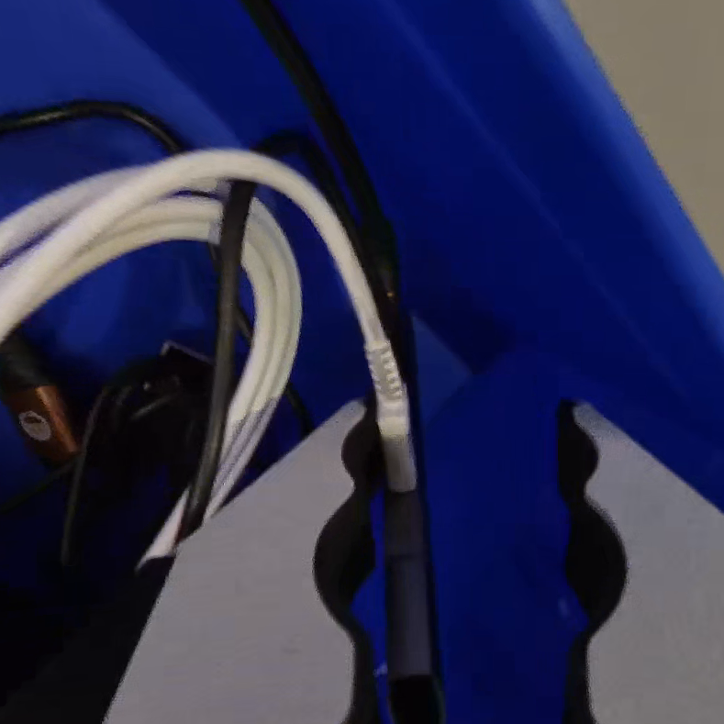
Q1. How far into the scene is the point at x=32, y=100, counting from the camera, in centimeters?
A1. 16.3

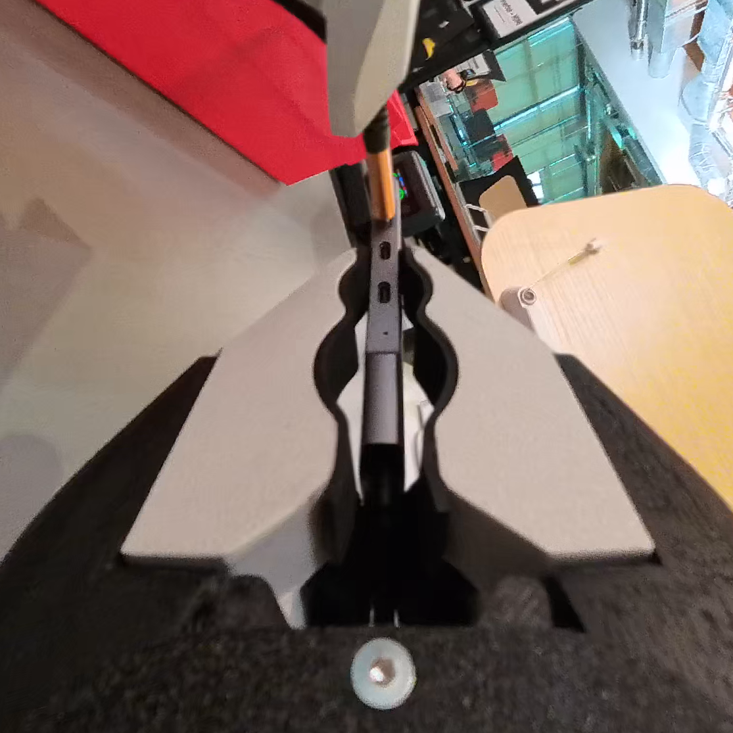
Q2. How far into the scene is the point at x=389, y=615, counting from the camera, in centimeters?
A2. 9.5

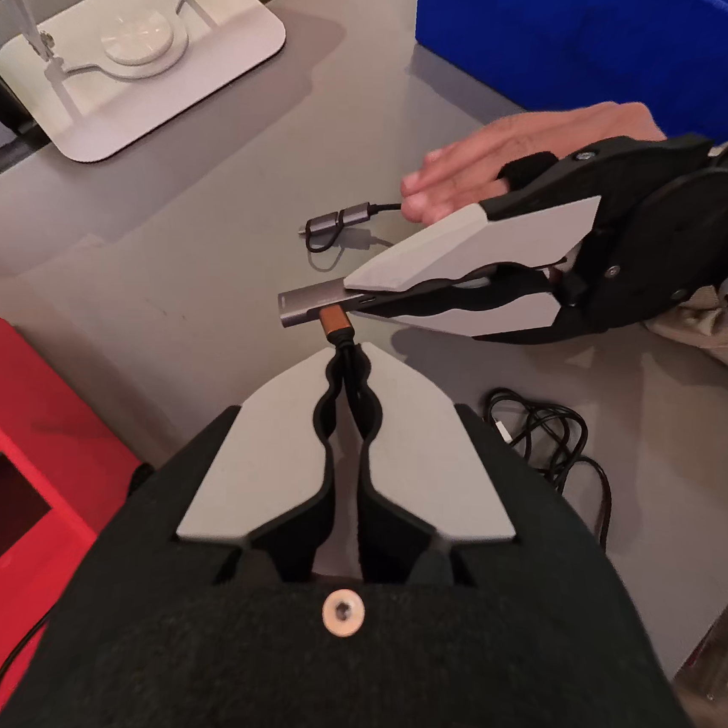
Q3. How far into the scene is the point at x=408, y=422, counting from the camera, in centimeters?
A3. 8.9

